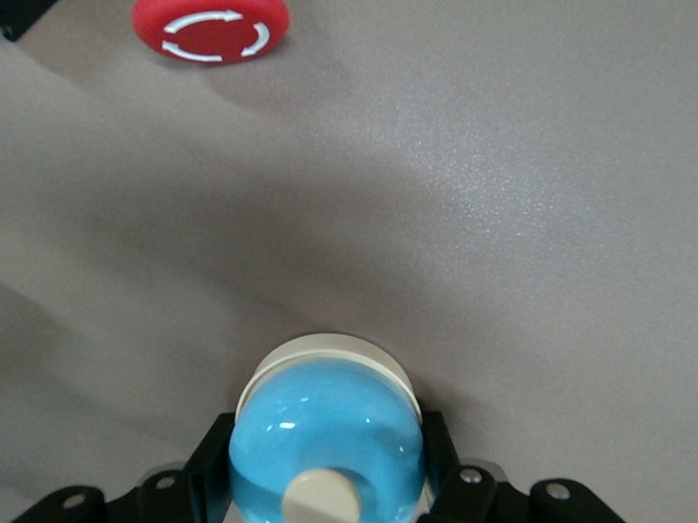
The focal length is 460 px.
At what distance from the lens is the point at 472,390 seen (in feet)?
0.493

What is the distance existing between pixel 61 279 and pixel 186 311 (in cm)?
4.1

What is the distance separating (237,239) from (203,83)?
48mm

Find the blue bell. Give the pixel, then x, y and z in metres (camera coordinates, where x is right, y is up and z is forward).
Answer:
(328, 451), at (-0.005, -0.050, 0.118)

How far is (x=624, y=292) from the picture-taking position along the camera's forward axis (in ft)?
0.473

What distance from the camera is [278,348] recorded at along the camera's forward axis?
0.484 feet

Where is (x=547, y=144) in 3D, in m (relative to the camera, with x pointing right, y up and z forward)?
(0.061, 0.036, 0.138)

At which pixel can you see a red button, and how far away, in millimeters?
(212,20), 111 millimeters

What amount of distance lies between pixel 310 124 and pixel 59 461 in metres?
0.142

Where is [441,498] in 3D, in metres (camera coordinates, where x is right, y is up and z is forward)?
(0.021, -0.054, 0.102)

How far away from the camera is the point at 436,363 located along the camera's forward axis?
0.149 m

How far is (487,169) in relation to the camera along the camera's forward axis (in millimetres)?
140

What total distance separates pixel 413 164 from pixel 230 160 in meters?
0.056

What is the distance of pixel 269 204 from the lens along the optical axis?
143mm

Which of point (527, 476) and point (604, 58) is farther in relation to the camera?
point (527, 476)

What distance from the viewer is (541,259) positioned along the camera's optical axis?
143mm

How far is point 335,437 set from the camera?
11.9cm
